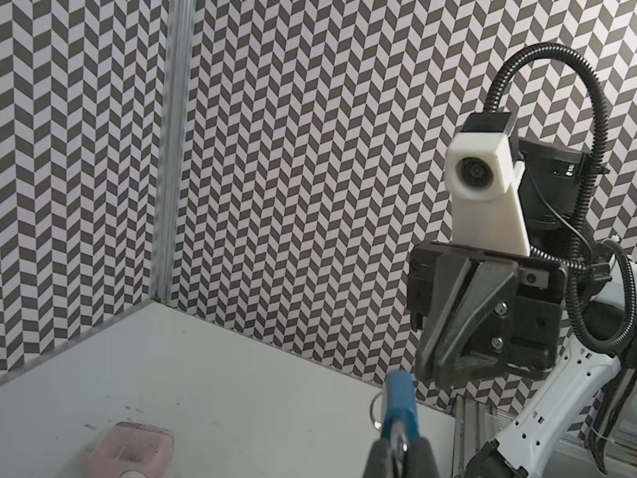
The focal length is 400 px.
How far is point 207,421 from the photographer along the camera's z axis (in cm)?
67.3

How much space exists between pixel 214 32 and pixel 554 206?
753mm

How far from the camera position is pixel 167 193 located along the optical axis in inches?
36.37

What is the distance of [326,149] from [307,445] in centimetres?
50.1

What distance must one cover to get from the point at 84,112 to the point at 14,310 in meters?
0.313

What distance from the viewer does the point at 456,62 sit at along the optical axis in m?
0.667

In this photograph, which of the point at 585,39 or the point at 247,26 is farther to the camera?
the point at 247,26

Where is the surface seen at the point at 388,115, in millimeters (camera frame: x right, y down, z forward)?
(141, -217, 735)

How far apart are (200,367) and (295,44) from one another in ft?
1.950

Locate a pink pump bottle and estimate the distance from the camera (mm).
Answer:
(129,460), 539 mm

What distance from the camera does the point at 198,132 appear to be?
0.888m

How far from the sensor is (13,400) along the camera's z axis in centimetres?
66.9

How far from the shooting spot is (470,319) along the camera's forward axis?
194 mm

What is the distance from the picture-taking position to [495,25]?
629mm

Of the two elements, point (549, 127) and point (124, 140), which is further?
point (124, 140)

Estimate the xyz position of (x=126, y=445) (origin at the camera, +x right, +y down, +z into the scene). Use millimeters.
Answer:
(-237, 247, 555)

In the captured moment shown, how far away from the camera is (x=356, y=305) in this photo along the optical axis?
0.861 metres

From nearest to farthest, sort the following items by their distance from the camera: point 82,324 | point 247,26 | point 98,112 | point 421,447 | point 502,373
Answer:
point 421,447
point 502,373
point 98,112
point 247,26
point 82,324
